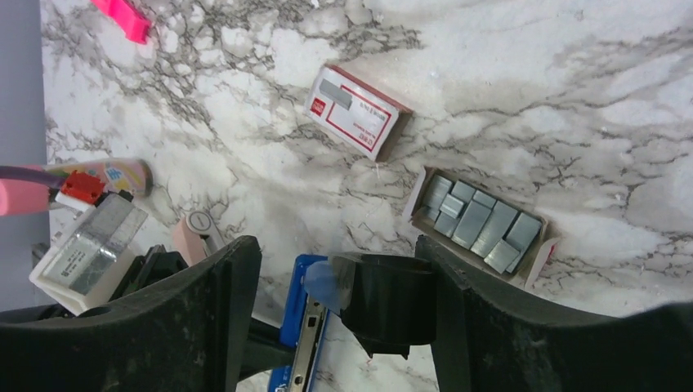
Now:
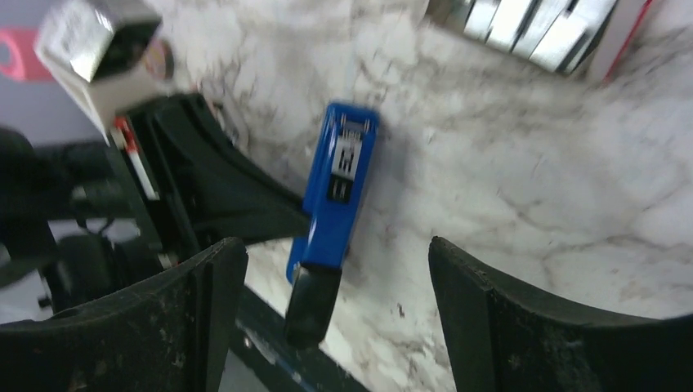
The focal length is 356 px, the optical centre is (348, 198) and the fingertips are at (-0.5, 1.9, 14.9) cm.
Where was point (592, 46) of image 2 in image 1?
[522, 260]
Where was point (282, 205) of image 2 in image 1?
[265, 346]
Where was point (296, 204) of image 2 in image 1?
[275, 340]
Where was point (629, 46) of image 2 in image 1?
[544, 261]
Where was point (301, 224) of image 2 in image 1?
[281, 356]
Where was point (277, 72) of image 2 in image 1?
[266, 217]
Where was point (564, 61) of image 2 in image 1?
[506, 269]
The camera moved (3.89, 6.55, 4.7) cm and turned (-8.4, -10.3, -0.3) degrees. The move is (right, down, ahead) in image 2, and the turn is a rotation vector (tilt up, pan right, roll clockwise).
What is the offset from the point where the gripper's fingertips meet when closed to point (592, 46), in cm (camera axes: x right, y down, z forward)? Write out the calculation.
Match in image 1: (522, 260)
Lens distortion: small
With the camera's turn undone = (522, 260) rotated by (8.4, 10.3, 0.3) degrees = (606, 212)
Parallax in y = 212 − 46 = 166 px
Pixels from centre = 212 − 198 = 14 px
Depth = (focal length × move down − pixels from centre × move ahead) / parallax = (356 × 6.55 − 14 × 4.7) / 166 = (2331.8 − 65.8) / 166 = 2266 / 166 = 13.7 cm
Right of the camera ≈ 9.6 cm
Down from the camera ≈ -5.9 cm
From the fingertips = (right, down, depth) − fingertips = (9.6, -5.9, 13.7) − (-0.5, 1.9, 14.9) = (10.1, -7.8, -1.2) cm
Would closing now pinch that exact spot? no
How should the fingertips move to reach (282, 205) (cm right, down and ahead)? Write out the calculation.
Match in image 1: (265, 346)
Lens distortion: small
With the camera's turn undone = (265, 346) rotated by (8.4, 10.3, 0.3) degrees = (332, 285)
Parallax in y = 285 − 205 = 80 px
Pixels from centre = 285 − 198 = 87 px
Depth = (focal length × move down − pixels from centre × move ahead) / parallax = (356 × 6.55 − 87 × 4.7) / 80 = (2331.8 − 408.9) / 80 = 1922.9 / 80 = 24.0 cm
Right of the camera = (x − centre x) × depth / focal length = (282 − 348) × 24.0 / 356 = -4.4 cm
Down from the camera = (y − centre y) × depth / focal length = (205 − 198) × 24.0 / 356 = 0.5 cm
From the fingertips = (right, down, depth) − fingertips = (-4.4, 0.5, 24.0) − (-0.5, 1.9, 14.9) = (-3.9, -1.4, 9.1) cm
Would closing now pinch that exact spot? no
